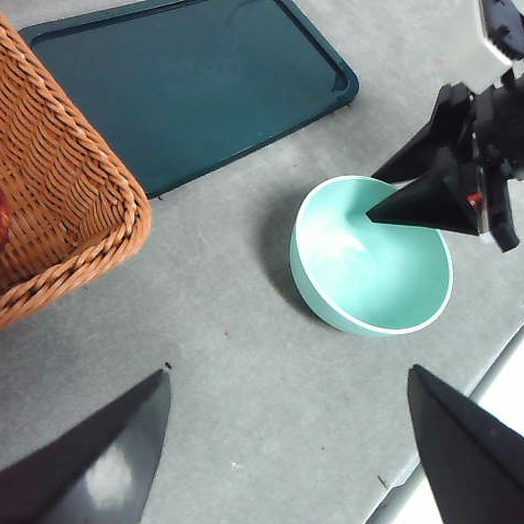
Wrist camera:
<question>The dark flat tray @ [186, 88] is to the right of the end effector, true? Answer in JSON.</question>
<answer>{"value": false}</answer>
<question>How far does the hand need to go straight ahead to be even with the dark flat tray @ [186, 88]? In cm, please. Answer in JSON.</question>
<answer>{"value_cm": 32.7}</answer>
